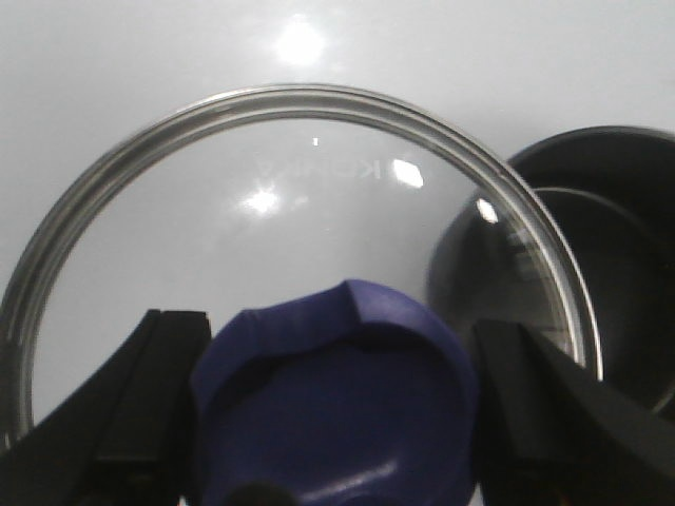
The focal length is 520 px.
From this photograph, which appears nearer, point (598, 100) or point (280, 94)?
point (280, 94)

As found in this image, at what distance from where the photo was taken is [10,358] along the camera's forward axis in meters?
0.155

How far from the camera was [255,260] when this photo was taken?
30.8 cm

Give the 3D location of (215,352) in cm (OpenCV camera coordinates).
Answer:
(-2.2, 2.2, 9.2)

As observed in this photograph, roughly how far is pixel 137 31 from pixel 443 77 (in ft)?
0.640

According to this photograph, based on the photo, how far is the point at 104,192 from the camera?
0.535ft

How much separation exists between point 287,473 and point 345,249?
0.734 feet

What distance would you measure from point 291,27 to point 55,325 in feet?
0.721

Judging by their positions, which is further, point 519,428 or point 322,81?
point 322,81

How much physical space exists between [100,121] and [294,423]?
0.289 metres

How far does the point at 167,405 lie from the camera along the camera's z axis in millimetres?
86

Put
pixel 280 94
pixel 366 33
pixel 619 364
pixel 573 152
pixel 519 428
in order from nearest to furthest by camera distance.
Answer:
pixel 519 428 < pixel 280 94 < pixel 573 152 < pixel 619 364 < pixel 366 33

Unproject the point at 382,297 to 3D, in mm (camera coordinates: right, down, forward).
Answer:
(8, 12, 93)

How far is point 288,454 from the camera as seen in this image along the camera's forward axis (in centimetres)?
8.9

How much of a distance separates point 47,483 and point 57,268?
0.106 meters

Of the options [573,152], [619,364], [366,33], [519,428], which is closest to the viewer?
[519,428]

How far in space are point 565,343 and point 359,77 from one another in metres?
0.209

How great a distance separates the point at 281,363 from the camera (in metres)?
0.091

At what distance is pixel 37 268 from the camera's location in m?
0.157

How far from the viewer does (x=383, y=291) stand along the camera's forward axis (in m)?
0.095

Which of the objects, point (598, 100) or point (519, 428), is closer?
point (519, 428)

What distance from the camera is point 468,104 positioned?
1.045ft

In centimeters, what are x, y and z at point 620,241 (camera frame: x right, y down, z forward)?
(16.6, 0.7, 30.8)
